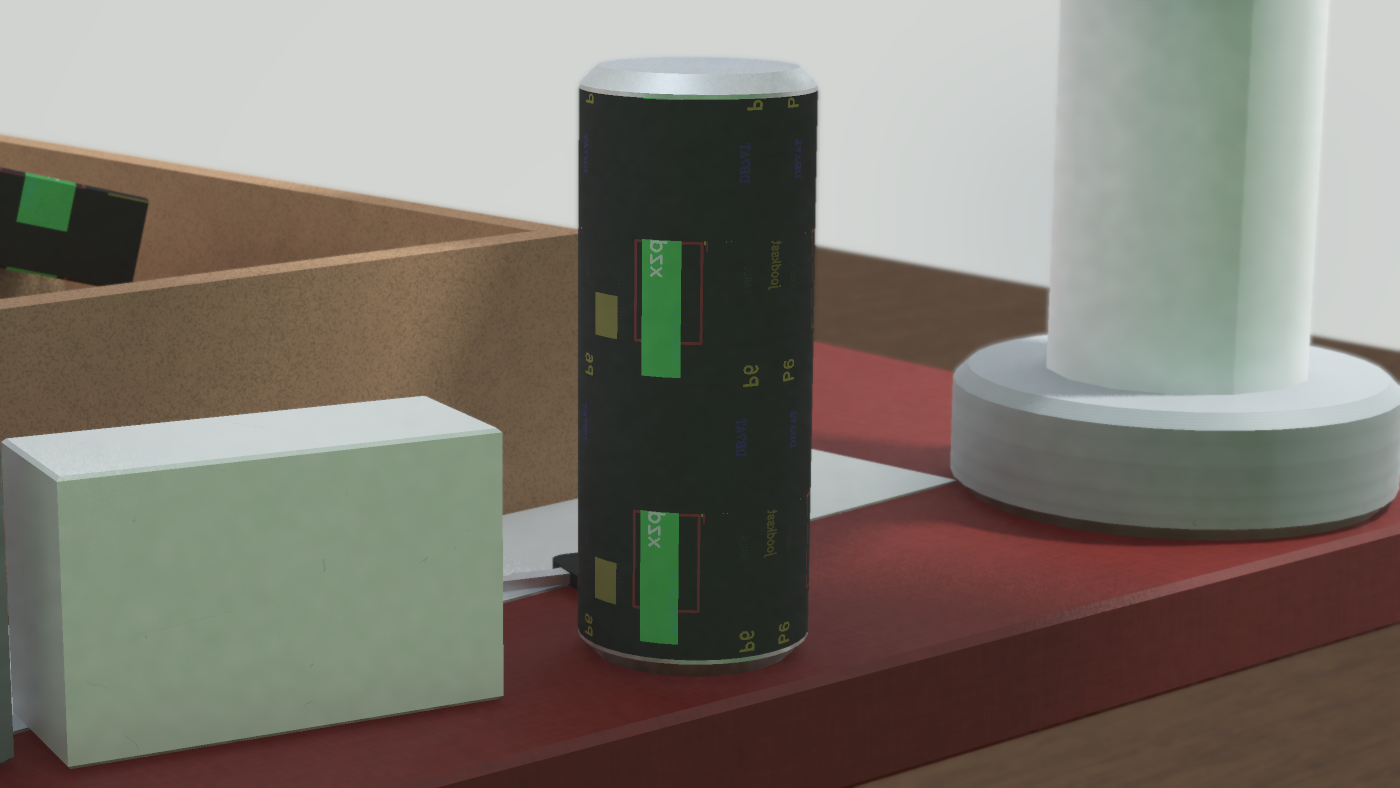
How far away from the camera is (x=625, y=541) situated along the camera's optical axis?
0.60 metres

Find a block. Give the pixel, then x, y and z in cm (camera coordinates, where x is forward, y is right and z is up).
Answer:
(251,575), at (55.1, -9.1, -3.7)

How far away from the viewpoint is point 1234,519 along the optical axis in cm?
72.1

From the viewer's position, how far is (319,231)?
2.690ft

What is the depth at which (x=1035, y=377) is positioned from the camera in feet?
2.50

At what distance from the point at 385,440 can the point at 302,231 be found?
10.91 inches

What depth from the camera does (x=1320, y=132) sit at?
0.75 meters

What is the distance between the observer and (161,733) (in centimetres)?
54.7

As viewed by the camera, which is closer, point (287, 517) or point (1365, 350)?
point (287, 517)

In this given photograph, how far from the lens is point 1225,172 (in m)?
0.73

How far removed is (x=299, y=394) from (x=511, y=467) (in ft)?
0.25

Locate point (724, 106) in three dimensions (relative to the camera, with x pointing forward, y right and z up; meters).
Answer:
(0.575, 0.005, 0.061)

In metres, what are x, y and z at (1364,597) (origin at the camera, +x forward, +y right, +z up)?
(0.737, 0.181, -0.055)

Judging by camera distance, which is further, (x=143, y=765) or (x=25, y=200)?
(x=25, y=200)

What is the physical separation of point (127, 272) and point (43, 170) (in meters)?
0.18

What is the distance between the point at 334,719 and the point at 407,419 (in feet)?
0.21

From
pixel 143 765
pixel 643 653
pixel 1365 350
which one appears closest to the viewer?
pixel 143 765

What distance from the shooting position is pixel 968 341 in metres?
5.69
